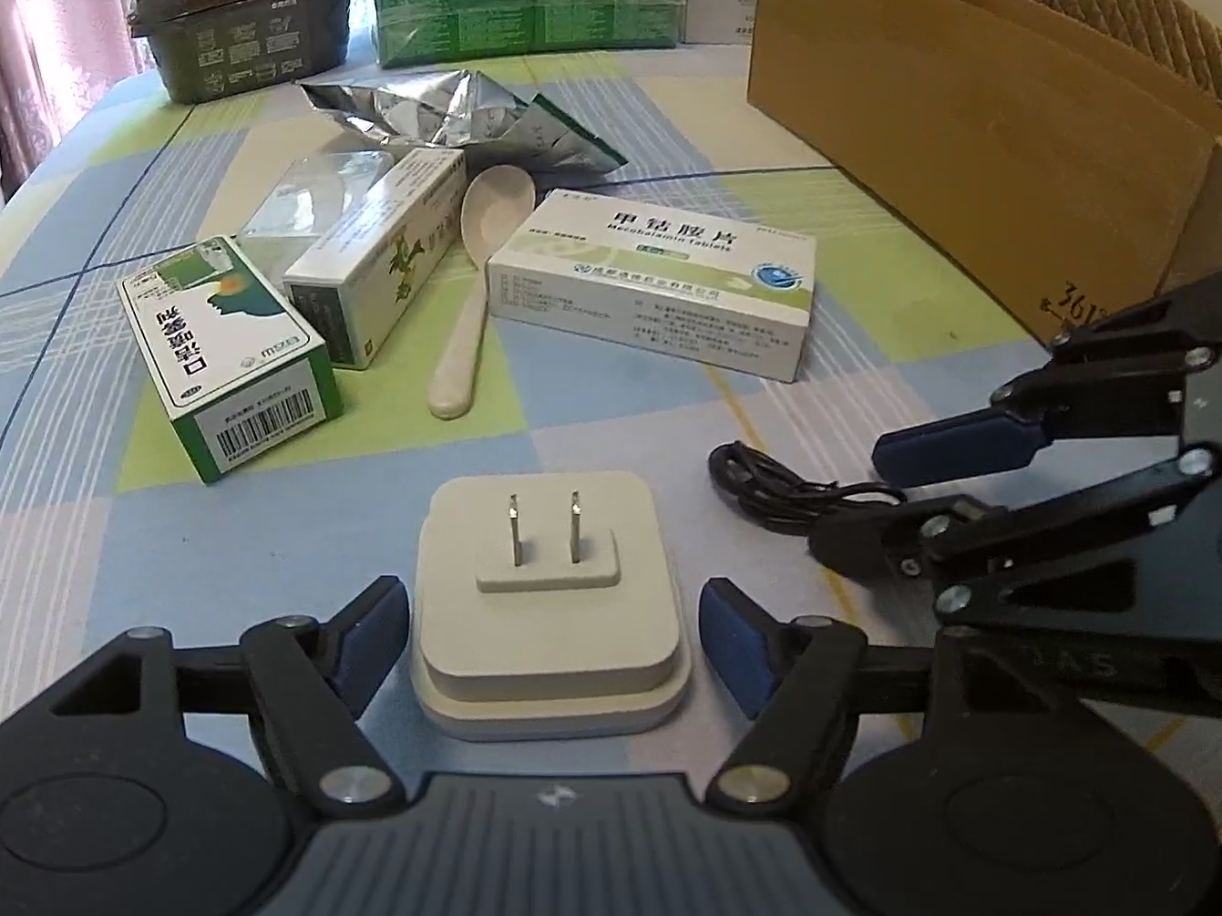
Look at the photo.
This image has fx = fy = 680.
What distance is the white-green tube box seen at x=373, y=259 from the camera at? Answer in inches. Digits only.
9.2
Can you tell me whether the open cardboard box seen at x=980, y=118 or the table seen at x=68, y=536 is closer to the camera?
table
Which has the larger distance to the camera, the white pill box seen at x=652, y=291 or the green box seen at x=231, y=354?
white pill box
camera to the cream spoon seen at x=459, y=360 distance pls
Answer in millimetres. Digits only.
238
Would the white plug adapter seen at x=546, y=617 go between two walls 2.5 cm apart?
No.
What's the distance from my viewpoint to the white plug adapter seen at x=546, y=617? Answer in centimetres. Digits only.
13.3
